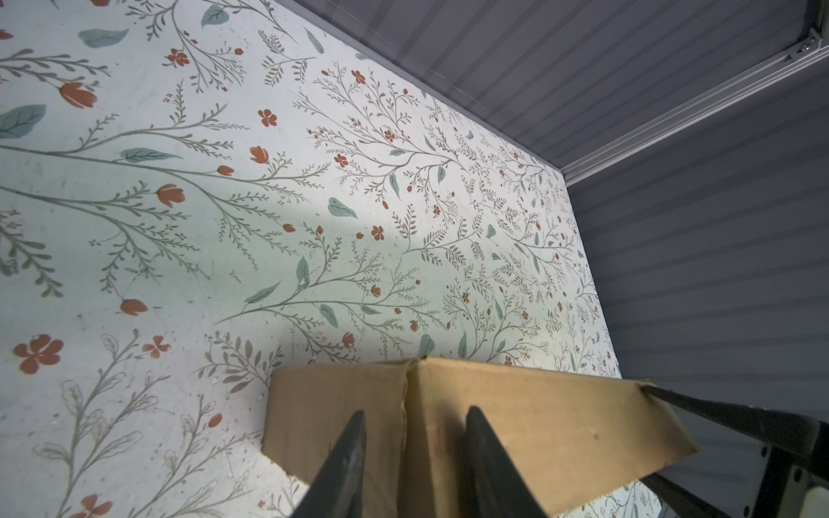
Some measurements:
**Question:** In which lateral direction, left or right, does the box at pixel (538, 426) sit relative to the gripper?
**Answer:** right

**Question:** Forward gap along the tool axis between gripper tips and the box at pixel (538, 426) in centimetres? Digits only.
**Answer:** 1.2

